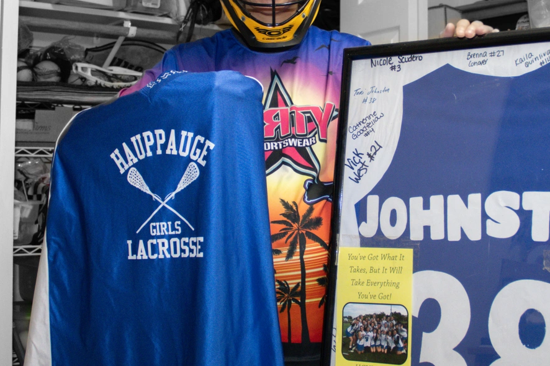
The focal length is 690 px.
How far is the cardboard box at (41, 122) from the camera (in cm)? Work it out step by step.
Opposite edges: (16, 119), (70, 119)
Actual span ≈ 21.3 cm
Span in pixels = 70 − 16 = 54 px
Depth = focal length × actual span / span in pixels = 690 × 21.3 / 54 = 272.2 cm
